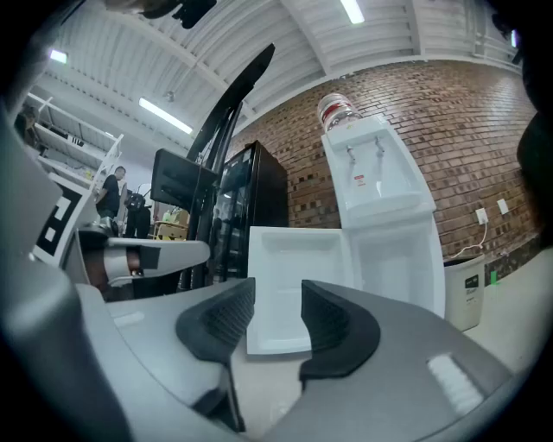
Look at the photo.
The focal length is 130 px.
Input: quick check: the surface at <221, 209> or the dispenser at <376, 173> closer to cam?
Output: the dispenser at <376, 173>
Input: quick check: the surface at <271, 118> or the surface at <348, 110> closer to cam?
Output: the surface at <348, 110>
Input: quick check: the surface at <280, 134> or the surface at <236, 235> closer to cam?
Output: the surface at <236, 235>
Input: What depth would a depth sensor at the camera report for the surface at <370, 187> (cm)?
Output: 37.8 centimeters
